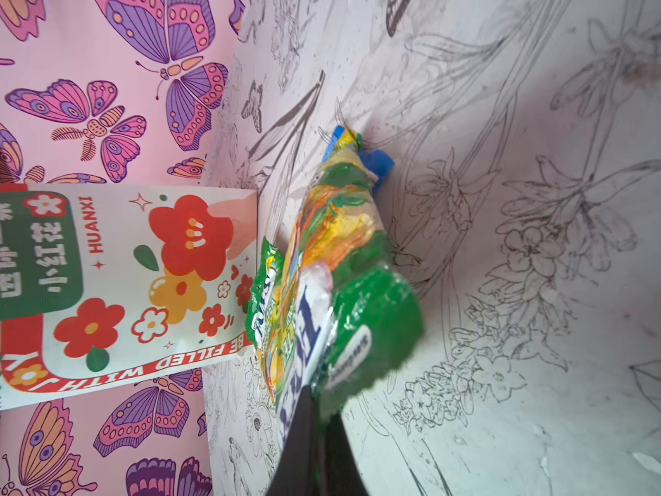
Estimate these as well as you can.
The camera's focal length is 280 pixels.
The estimated depth of the surface at (406, 237) from the camera is 17.9 centimeters.
The actual distance between the surface at (56, 419) and the surface at (404, 205) is close to 78.1 centimeters.
The distance between the lens and the surface at (263, 221) is 36.1 centimeters.
The straight-line distance between the surface at (351, 40) and the surface at (429, 75) is 9.0 centimeters.
